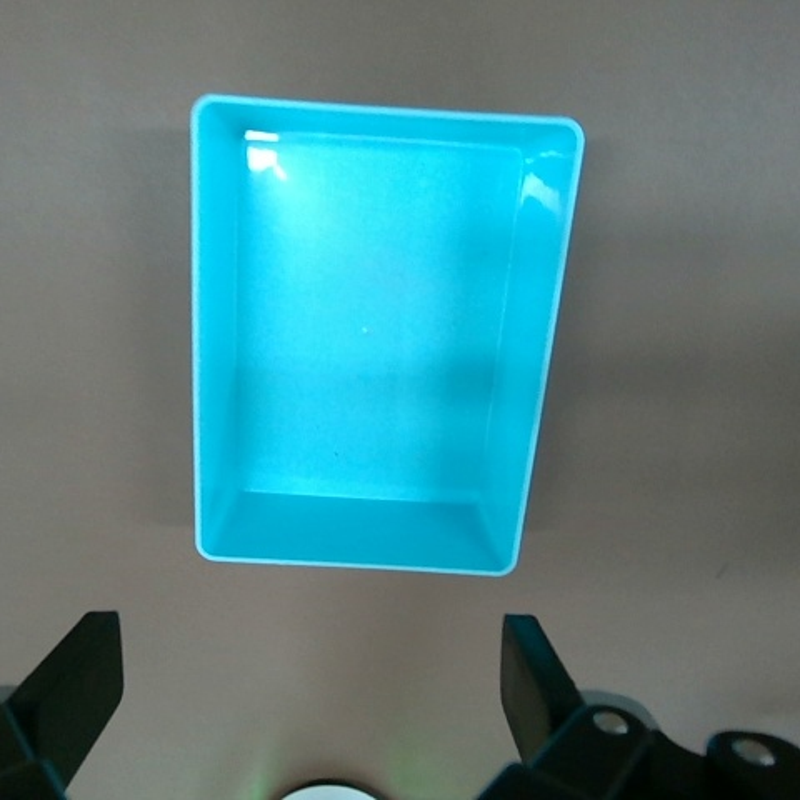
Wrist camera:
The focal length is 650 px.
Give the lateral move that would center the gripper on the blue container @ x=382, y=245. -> Right by 1.3 inches
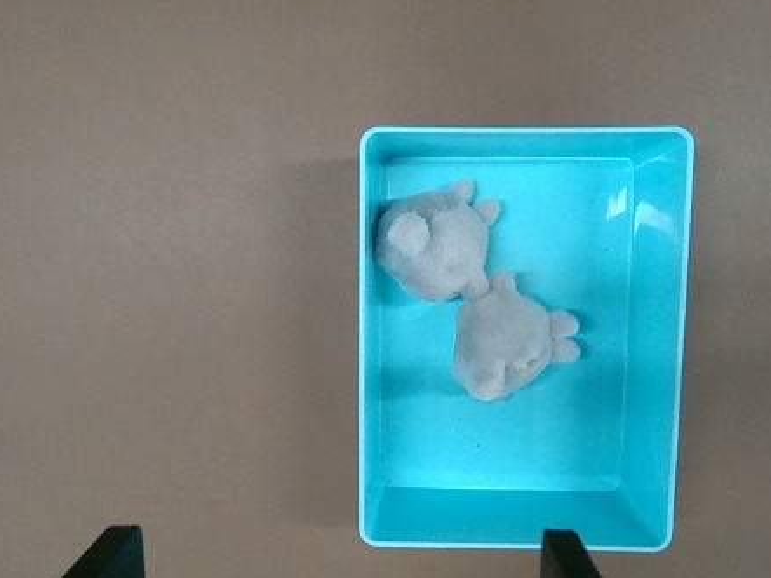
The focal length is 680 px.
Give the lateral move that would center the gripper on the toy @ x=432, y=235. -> Right by 1.8 inches
